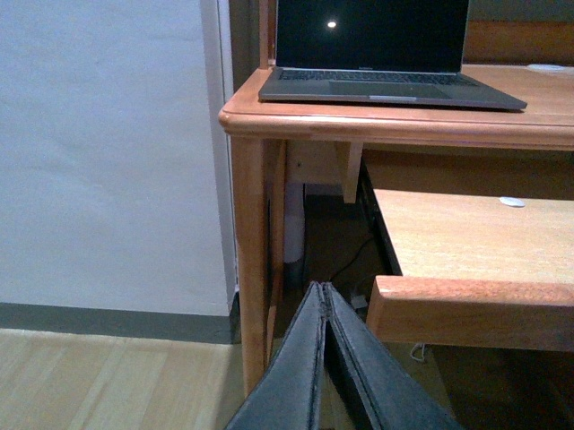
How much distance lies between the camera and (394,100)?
1.289 ft

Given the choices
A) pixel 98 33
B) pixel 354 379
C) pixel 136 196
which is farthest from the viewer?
pixel 136 196

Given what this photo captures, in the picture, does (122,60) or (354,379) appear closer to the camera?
(354,379)

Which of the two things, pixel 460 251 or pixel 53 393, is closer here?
pixel 460 251

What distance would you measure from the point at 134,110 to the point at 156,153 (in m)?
0.09

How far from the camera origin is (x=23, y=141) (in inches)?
27.91

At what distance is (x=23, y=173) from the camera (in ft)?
2.46

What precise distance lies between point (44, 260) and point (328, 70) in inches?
32.12

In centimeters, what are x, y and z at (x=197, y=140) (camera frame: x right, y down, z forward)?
(-17.3, -15.6, 69.7)

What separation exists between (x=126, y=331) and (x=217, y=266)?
392mm

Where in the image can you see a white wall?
(108, 153)

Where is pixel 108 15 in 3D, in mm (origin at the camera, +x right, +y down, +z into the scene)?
(-292, -337, 583)

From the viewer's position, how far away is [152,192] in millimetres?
761

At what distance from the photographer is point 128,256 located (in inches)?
34.02

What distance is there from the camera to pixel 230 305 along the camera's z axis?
0.97 m

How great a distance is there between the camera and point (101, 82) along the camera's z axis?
0.64 meters

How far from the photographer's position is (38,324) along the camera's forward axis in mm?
1033

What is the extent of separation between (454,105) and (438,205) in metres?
0.13
